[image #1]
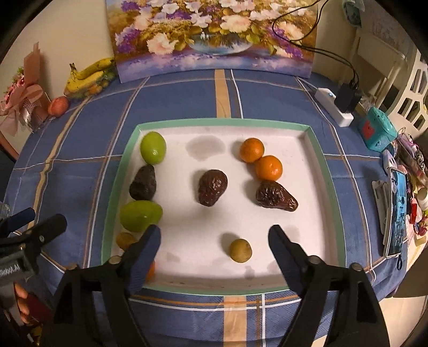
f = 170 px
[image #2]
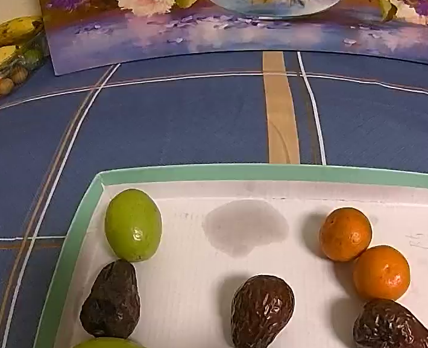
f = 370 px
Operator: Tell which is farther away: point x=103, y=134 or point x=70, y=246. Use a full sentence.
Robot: Between point x=103, y=134 and point x=70, y=246, the object deeper in the scene is point x=103, y=134.
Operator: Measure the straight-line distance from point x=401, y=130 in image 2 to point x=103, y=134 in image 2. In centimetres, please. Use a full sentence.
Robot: The vector from point x=401, y=130 in image 2 to point x=103, y=134 in image 2 has a length of 28.8 centimeters.
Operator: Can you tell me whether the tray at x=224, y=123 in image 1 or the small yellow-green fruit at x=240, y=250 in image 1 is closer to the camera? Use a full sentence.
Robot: Between the tray at x=224, y=123 in image 1 and the small yellow-green fruit at x=240, y=250 in image 1, the lens is nearest to the small yellow-green fruit.
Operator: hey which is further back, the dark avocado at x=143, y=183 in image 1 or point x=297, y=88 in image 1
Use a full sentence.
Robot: Of the two, the dark avocado at x=143, y=183 in image 1 and point x=297, y=88 in image 1, the farther is point x=297, y=88 in image 1.
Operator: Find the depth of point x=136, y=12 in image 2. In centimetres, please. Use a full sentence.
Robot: Measured from the camera, point x=136, y=12 in image 2 is 44.8 centimeters away.
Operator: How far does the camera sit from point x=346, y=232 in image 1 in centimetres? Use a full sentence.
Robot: Judging by eye, point x=346, y=232 in image 1 is 17.5 centimeters from the camera.
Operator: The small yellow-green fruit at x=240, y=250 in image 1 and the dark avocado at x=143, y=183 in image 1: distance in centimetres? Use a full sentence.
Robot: The estimated distance from the dark avocado at x=143, y=183 in image 1 to the small yellow-green fruit at x=240, y=250 in image 1 is 13.4 centimeters.
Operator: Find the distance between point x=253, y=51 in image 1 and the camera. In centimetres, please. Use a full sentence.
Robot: Judging by eye, point x=253, y=51 in image 1 is 32.3 centimeters from the camera.
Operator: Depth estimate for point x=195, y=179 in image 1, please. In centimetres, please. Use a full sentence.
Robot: From the lens, point x=195, y=179 in image 1 is about 21.9 centimeters away.
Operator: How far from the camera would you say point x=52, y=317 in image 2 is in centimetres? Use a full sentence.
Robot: Point x=52, y=317 in image 2 is at a depth of 19.8 centimeters.
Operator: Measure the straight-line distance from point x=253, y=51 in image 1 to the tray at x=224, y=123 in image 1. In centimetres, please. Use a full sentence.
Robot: As the crow flies, point x=253, y=51 in image 1 to the tray at x=224, y=123 in image 1 is 29.1 centimeters.
